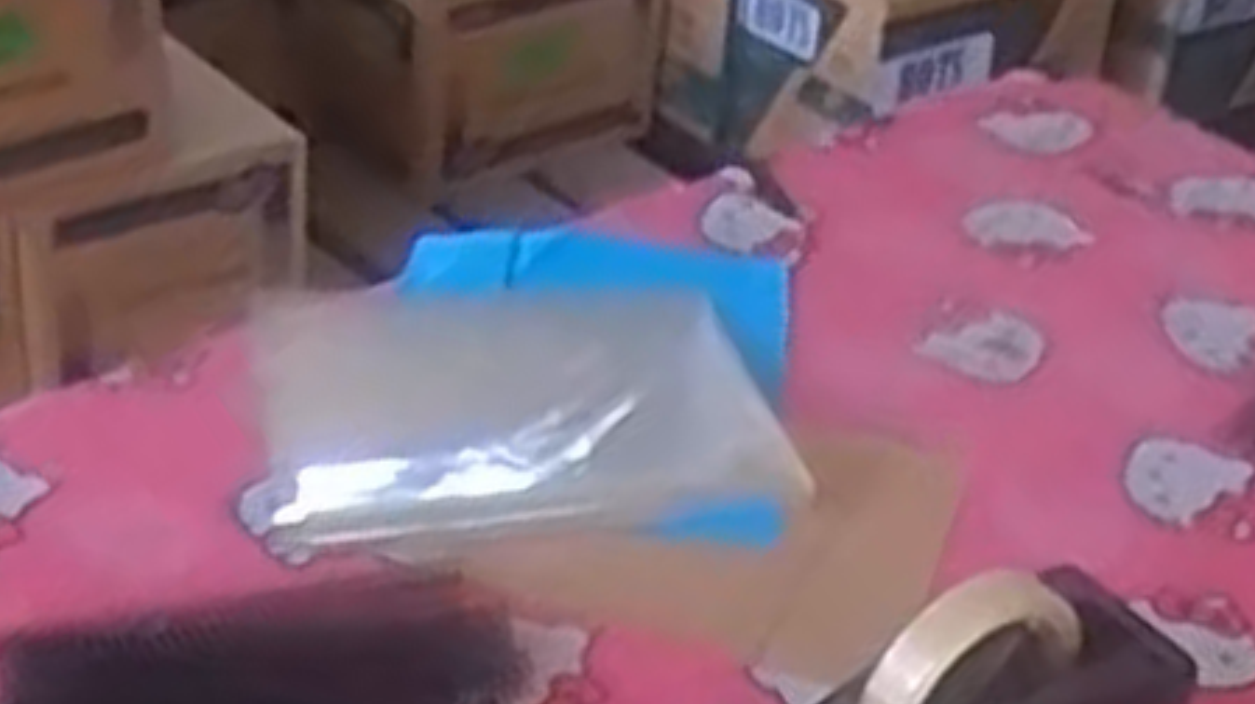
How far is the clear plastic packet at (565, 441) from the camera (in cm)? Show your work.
Edge pixels: (262, 493), (802, 455)
Real size ≈ 27.3 cm
Apparent size = √((802 - 262)² + (493 - 455)²) = 541 px
Focal length ≈ 2090 px
Depth = focal length · real size / apparent size = 2090 · 27.3 / 541 = 105.5 cm
